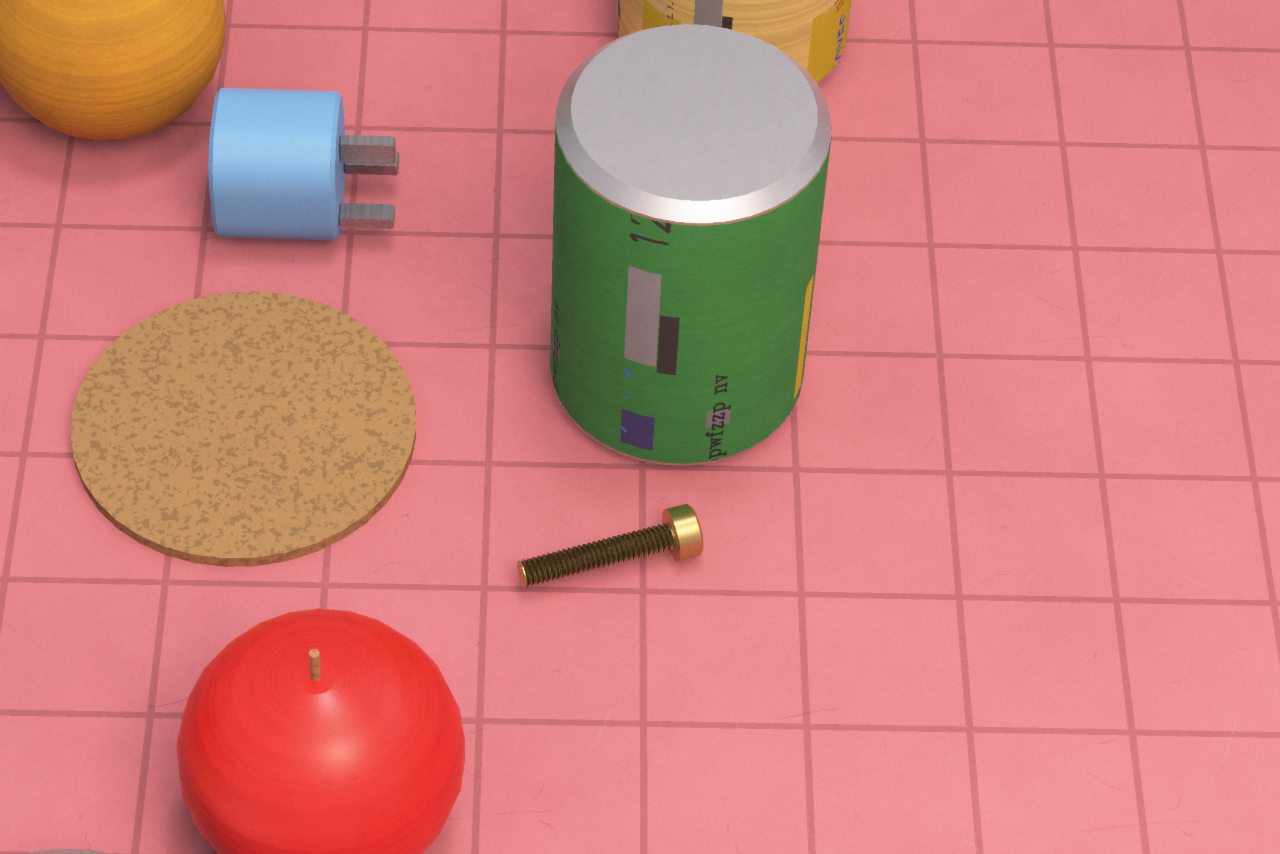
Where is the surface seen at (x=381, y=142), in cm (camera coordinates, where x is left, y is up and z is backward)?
(7.7, 8.4, -95.4)

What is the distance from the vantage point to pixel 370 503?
90.5 cm

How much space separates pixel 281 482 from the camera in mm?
909

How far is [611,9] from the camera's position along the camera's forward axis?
1.04m

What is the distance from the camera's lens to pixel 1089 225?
3.241 ft

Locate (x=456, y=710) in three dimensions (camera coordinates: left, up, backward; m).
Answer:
(0.046, -0.072, -0.815)

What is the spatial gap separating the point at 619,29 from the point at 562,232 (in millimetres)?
165

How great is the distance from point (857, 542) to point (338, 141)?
0.643ft

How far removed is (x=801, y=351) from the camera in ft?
3.00

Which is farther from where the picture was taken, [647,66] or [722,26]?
[722,26]

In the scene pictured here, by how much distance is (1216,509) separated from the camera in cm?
92.0

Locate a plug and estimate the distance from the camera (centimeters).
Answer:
(290, 166), 94.1 centimeters

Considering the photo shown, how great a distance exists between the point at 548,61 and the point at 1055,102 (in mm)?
161

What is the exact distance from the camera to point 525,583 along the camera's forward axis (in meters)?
0.89

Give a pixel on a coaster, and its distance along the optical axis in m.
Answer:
(243, 429), 0.920 m

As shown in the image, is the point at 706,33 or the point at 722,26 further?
the point at 722,26

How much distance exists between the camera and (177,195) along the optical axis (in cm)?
98.2

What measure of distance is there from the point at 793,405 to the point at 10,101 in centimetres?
26.9
